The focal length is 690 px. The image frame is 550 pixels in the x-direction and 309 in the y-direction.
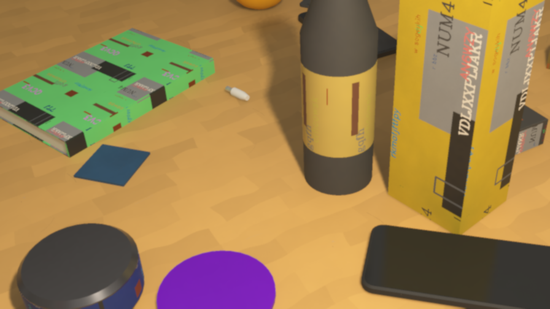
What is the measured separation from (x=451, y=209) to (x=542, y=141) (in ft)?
0.51

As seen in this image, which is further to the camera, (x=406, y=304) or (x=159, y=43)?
(x=159, y=43)

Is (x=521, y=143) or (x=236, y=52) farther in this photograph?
(x=236, y=52)

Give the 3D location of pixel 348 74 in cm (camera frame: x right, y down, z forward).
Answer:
(5.5, -6.0, 51.4)

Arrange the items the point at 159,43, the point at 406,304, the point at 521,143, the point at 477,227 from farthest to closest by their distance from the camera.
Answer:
the point at 159,43, the point at 521,143, the point at 477,227, the point at 406,304

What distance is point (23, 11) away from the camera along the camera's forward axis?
93.3 cm

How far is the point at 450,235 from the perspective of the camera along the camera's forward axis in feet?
1.72

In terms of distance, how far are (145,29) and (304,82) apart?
39.1cm

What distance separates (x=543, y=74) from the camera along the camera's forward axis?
2.389 ft

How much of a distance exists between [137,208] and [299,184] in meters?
0.14

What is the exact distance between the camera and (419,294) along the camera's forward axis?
0.48 metres

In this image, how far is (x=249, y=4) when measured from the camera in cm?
87.5

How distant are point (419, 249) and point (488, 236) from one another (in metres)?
0.06

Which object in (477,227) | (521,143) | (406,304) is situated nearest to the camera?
(406,304)

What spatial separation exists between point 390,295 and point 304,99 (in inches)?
6.61

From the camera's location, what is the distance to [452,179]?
0.51m

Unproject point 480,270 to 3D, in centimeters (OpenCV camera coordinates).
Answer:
(14.8, 8.3, 49.4)

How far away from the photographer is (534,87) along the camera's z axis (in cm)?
70.7

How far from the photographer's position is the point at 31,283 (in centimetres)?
46.8

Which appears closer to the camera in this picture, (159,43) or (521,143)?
(521,143)

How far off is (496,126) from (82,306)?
315 mm

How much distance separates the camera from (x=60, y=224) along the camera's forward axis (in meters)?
0.57

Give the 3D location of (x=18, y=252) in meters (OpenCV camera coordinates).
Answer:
(-0.204, 0.078, 0.544)
